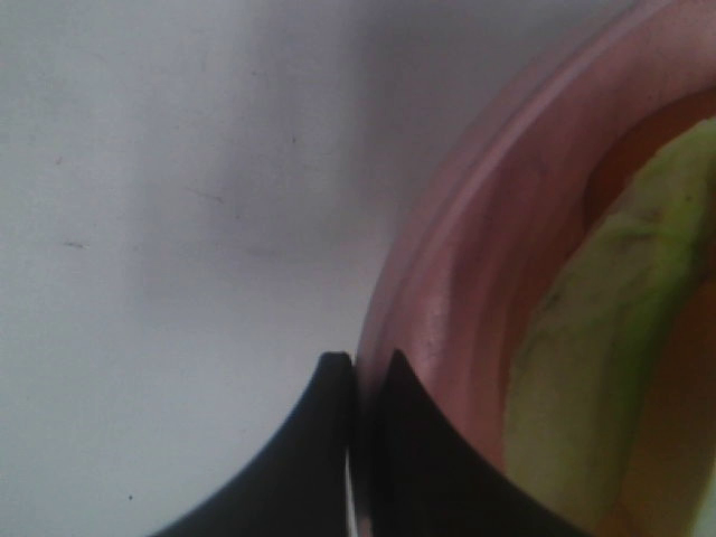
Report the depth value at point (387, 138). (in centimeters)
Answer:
about 19.1 cm
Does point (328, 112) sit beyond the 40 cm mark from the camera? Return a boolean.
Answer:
false
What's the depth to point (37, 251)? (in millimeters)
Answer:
about 173 mm
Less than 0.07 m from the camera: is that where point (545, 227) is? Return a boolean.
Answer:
false
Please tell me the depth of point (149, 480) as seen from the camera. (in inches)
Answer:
about 8.1 in
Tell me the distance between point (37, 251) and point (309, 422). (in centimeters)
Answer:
about 12.8 cm
